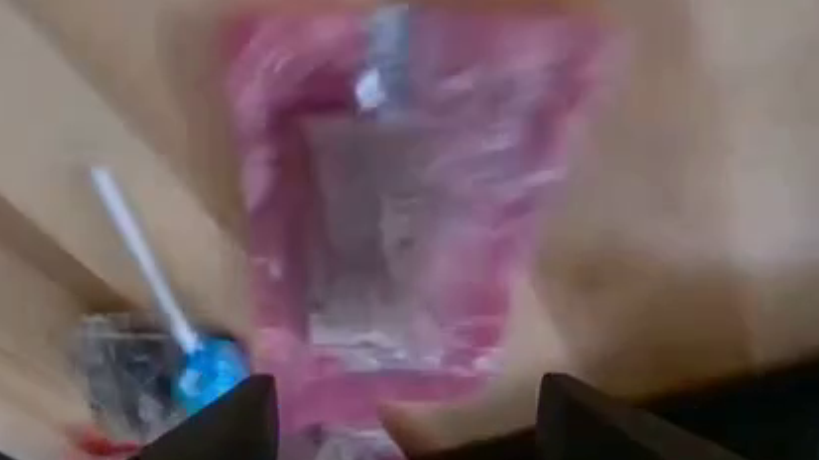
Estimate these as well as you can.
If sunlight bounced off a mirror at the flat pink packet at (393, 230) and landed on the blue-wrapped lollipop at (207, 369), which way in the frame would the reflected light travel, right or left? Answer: Left
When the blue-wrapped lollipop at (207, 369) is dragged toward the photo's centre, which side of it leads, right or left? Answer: Right
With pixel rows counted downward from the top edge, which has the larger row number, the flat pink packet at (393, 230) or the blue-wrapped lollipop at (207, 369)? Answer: The blue-wrapped lollipop
